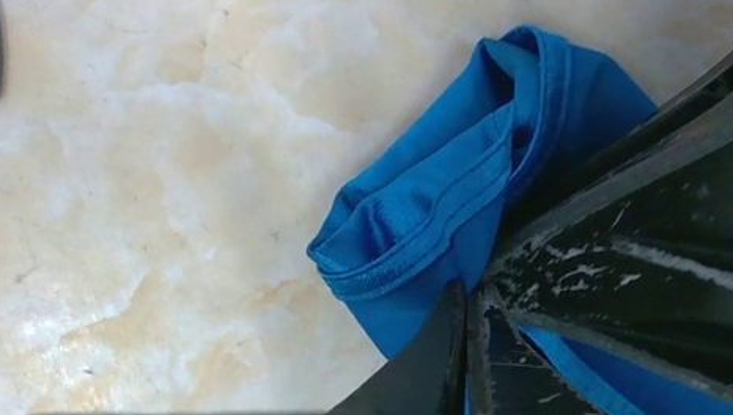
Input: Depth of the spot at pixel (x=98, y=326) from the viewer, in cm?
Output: 18.1
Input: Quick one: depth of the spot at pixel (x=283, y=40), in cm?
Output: 17.7
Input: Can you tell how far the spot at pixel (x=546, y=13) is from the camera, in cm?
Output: 17.5
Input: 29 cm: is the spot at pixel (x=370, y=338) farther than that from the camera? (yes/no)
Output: No.
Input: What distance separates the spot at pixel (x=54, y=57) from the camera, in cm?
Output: 17.8
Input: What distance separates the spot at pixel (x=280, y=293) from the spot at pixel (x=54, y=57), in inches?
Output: 3.1
